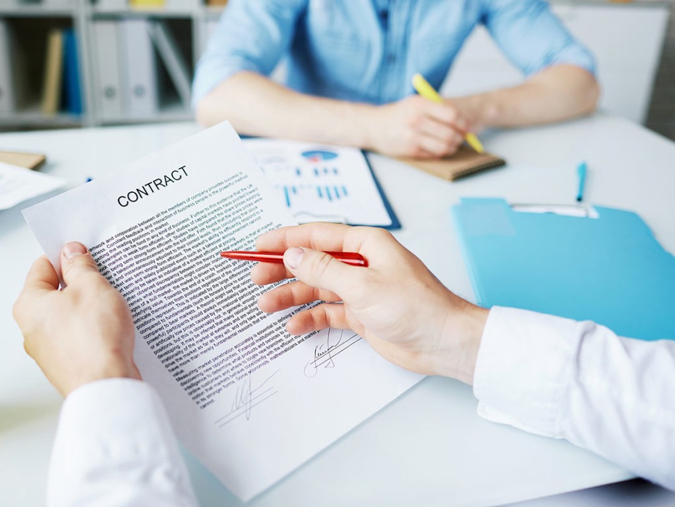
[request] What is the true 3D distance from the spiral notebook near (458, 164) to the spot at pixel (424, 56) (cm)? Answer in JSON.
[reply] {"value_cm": 38.8}
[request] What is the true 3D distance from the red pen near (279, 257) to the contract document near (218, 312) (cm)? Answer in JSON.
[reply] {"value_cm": 6.4}
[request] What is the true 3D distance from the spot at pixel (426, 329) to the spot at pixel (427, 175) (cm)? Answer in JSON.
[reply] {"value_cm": 40.2}
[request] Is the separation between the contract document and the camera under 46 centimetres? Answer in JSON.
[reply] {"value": false}
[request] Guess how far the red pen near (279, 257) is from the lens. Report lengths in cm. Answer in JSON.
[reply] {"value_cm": 69.8}
